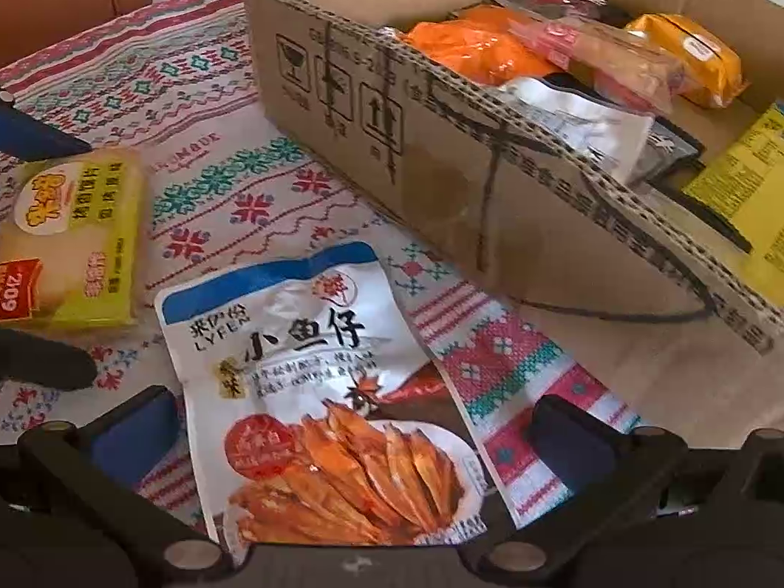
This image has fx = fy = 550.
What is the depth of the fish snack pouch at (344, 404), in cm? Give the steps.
True span ~ 7.4 cm
Edges: (189, 441), (444, 382)
Span in pixels = sqrt((444 - 189)**2 + (441 - 382)**2) = 262 px
Depth = focal length * true span / span in pixels = 550 * 7.4 / 262 = 15.5 cm
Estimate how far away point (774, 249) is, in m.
0.16
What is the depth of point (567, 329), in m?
0.15
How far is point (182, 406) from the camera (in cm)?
15.3
